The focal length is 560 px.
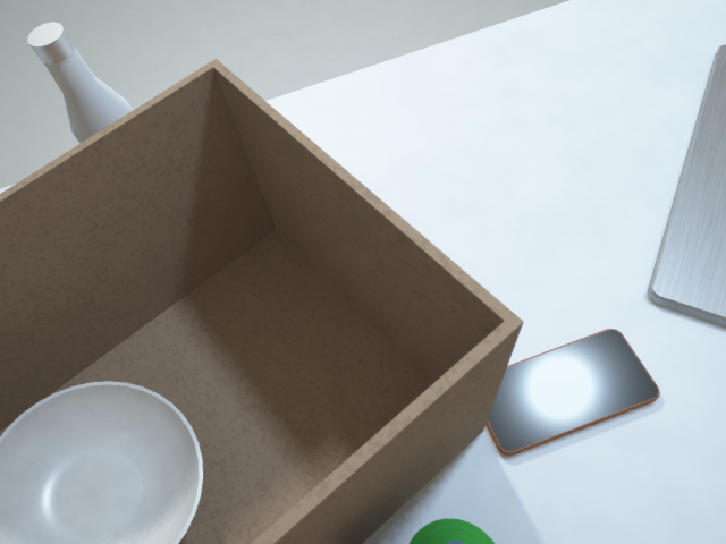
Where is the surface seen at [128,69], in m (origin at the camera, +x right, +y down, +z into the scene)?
(-0.751, -0.649, 1.757)

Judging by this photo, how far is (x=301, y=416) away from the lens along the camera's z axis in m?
0.50

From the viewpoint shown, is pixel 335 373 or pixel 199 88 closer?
pixel 199 88

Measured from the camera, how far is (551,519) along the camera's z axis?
445mm

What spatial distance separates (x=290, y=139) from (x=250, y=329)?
0.753 feet

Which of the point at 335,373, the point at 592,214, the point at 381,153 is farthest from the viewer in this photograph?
the point at 381,153

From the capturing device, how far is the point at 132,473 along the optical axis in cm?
45.2

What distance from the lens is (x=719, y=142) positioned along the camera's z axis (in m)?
0.60

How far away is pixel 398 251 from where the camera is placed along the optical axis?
1.156ft

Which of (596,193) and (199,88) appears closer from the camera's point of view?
(199,88)

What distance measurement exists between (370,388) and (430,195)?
0.23 metres

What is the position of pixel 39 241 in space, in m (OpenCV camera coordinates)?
(-0.245, -0.023, 0.411)

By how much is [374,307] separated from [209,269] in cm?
19.3

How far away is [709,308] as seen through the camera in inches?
20.02

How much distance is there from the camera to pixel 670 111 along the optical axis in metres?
0.64

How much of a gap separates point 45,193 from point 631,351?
487 millimetres

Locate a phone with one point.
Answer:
[568, 391]

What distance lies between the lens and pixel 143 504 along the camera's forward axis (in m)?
0.44

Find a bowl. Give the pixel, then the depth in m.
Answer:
(92, 472), 0.445 m
